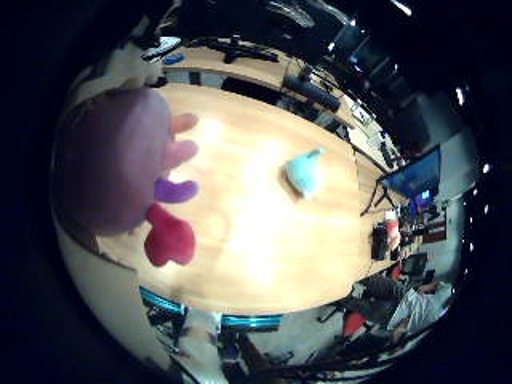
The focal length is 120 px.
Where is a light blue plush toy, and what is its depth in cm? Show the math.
Pixel: (301, 168)
Endpoints: (286, 168), (318, 173)
Apparent span = sqrt((318 - 286)^2 + (173 - 168)^2) = 32 px
Physical span ≈ 8.8 cm
Depth = focal length * physical span / apparent span = 120 * 8.8 / 32 = 33.0 cm
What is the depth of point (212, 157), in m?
0.332
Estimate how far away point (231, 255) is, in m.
0.266
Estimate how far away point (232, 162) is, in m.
0.346
